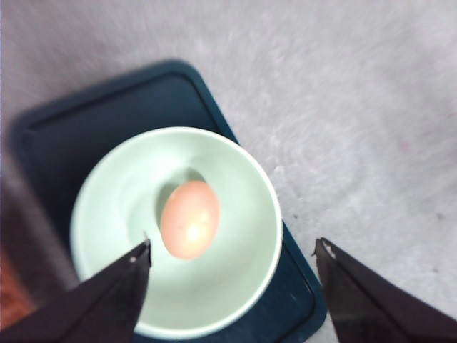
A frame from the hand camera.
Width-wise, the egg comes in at 4.4 centimetres.
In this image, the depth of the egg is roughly 25.5 centimetres.
